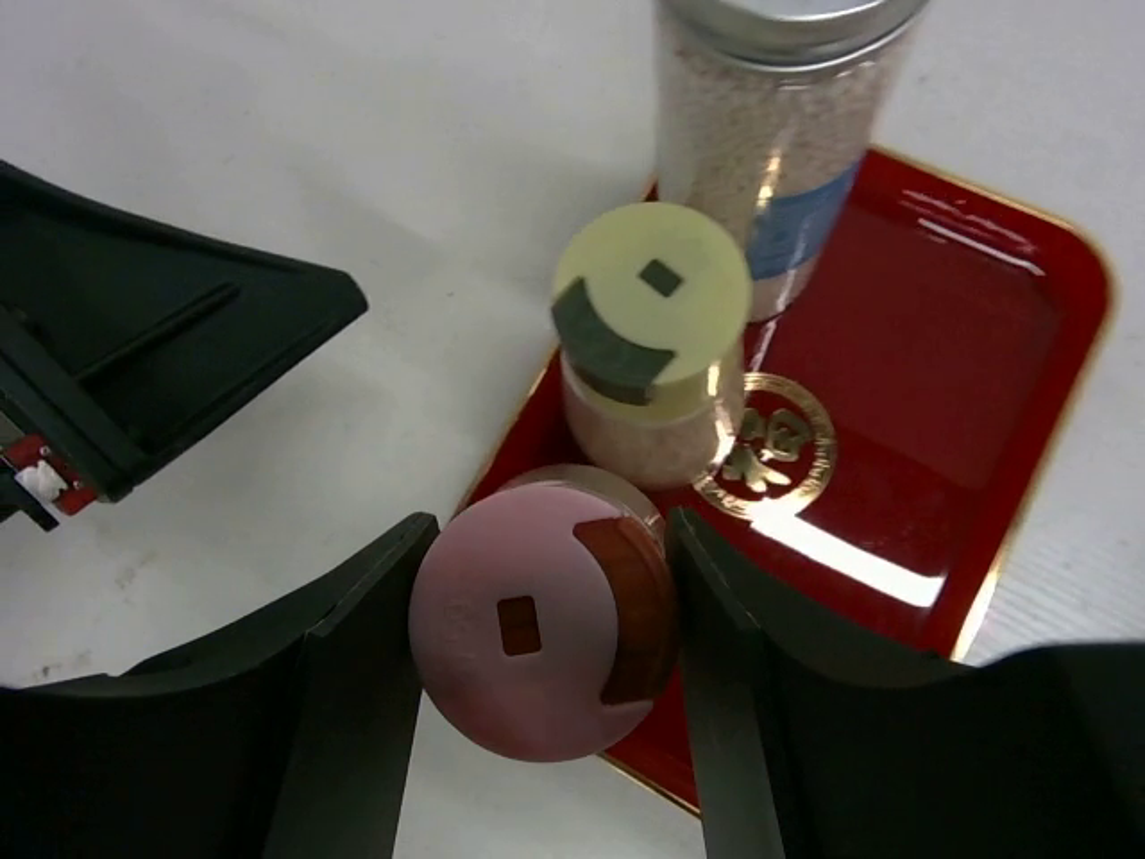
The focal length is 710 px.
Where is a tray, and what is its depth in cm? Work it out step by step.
Position in the image: (913, 383)
Edge pixels: (777, 320), (1038, 465)
Size in pixels = sqrt((1038 - 777)^2 + (465 - 320)^2) = 299 px
Real size ≈ 10.2 cm
Depth = focal length * real size / size in pixels = 710 * 10.2 / 299 = 24.2 cm
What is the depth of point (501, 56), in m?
0.32
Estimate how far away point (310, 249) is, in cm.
30.3
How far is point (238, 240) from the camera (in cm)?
30.8
